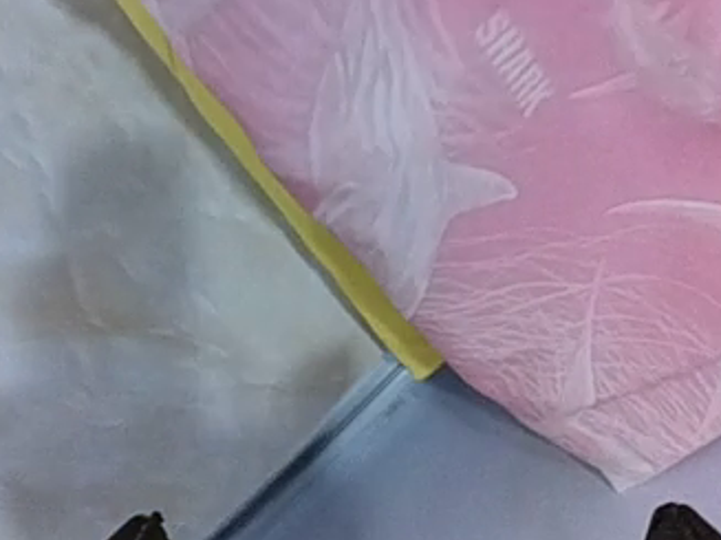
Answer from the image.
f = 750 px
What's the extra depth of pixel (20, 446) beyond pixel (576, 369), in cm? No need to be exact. 4
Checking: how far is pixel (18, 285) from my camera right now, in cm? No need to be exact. 20
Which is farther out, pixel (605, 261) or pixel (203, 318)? pixel (203, 318)
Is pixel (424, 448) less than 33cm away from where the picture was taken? yes
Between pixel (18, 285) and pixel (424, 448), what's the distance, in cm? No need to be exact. 14
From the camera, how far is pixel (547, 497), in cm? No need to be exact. 22
